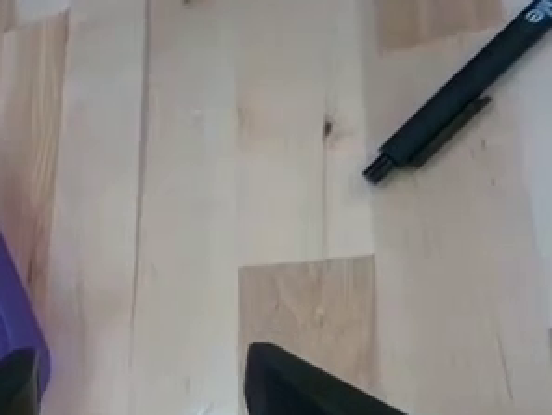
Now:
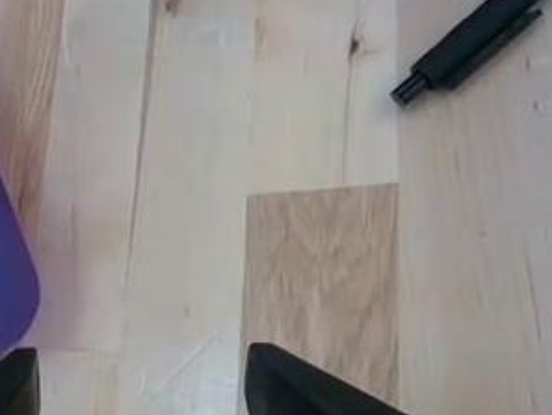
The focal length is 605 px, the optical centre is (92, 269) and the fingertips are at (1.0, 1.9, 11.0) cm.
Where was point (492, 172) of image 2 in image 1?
[458, 244]
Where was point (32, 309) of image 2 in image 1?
[45, 378]
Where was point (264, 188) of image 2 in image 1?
[254, 261]
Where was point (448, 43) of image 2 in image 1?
[411, 126]
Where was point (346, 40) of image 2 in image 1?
[320, 123]
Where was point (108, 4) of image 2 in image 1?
[104, 91]
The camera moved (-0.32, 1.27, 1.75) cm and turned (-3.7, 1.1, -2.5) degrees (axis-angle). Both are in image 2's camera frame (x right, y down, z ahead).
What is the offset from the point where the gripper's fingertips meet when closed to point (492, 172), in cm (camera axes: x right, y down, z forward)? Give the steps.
In image 1: (458, 244)
Lens distortion: small
Corrected for the turn = (458, 244) rotated by (3.7, -1.1, 2.5) degrees = (445, 221)
Disparity in y = 221 - 172 = 49 px
Pixels from centre = 221 - 269 = -48 px
Depth = (focal length * move down - pixels from centre * move ahead) / disparity = (605 * 1.27 - (-48) * 1.75) / 49 = (768.35 - (-84)) / 49 = 852.35 / 49 = 17.4 cm
Right of the camera ~ 11.7 cm
Down from the camera ~ -2.8 cm
From the fingertips = (right, down, depth) - fingertips = (11.7, -2.8, 17.4) - (1.0, 1.9, 11.0) = (10.7, -4.7, 6.4) cm
If I closed now, would that point be between the fingertips? no
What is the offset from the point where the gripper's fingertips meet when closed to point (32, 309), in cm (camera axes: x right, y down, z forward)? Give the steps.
In image 1: (45, 378)
Lens distortion: small
Corrected for the turn = (45, 378) rotated by (3.7, -1.1, 2.5) degrees = (30, 336)
Disparity in y = 336 - 309 = 27 px
Pixels from centre = 336 - 269 = 67 px
Depth = (focal length * move down - pixels from centre * move ahead) / disparity = (605 * 1.27 - 67 * 1.75) / 27 = (768.35 - 117.25) / 27 = 651.1 / 27 = 24.1 cm
Right of the camera = (x - centre x) * depth / focal length = (32 - 92) * 24.1 / 605 = -2.4 cm
Down from the camera = (y - centre y) * depth / focal length = (309 - 269) * 24.1 / 605 = 1.6 cm
From the fingertips = (right, down, depth) - fingertips = (-2.4, 1.6, 24.1) - (1.0, 1.9, 11.0) = (-3.4, -0.3, 13.1) cm
If I closed now, would that point be between the fingertips? no
